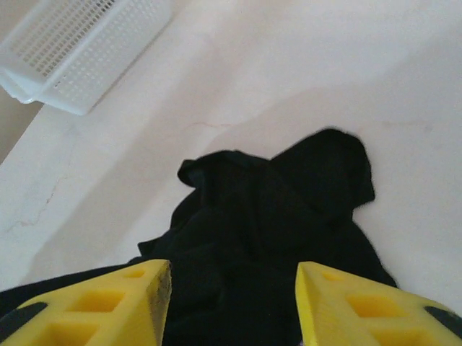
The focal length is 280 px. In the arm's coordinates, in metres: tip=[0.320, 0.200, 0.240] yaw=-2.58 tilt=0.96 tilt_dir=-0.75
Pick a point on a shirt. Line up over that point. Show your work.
Shirt: pixel (289, 216)
Spot straight below the gripper: (309, 296)
Offset right in the picture ≈ -0.007 m
Offset up in the picture ≈ 0.070 m
Picture right, in the arm's axes = (cos(yaw), sin(yaw)) = (cos(-2.58), sin(-2.58)) = (-0.846, -0.533)
Picture up, in the arm's axes = (-sin(yaw), cos(yaw)) = (0.533, -0.846)
Move = offset right × picture right + offset up × picture up = -0.007 × (-0.846, -0.533) + 0.070 × (0.533, -0.846) = (0.043, -0.055) m
New position = tip + move = (0.320, 0.200) + (0.043, -0.055) = (0.363, 0.145) m
Length of the move = √(0.043² + (-0.055)²) = 0.070 m
Lined up already (within 0.02 m)? 0.070 ≥ 0.02, so no
